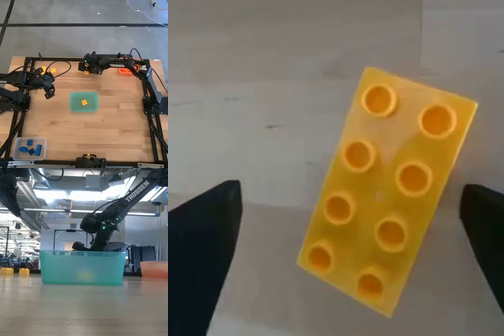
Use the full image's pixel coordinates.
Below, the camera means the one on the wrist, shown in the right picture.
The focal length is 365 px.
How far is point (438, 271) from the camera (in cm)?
11.3
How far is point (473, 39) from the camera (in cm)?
10.7
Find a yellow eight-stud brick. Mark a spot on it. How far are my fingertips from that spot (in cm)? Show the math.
Where the fingertips would meet: at (353, 196), depth ~ 10.9 cm
Yellow eight-stud brick: at (395, 202), depth ~ 9.7 cm
Forward = object depth - fingertip depth = 9.7 - 10.9 = -1.2 cm
Right of the fingertips ~ 1.0 cm
Down from the fingertips ~ 0.0 cm
Straight-line distance = sqrt(forward**2 + right**2 + down**2) = sqrt((-1.2)**2 + 1.0**2 + 0.0**2) = 1.6 cm
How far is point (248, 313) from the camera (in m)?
0.14
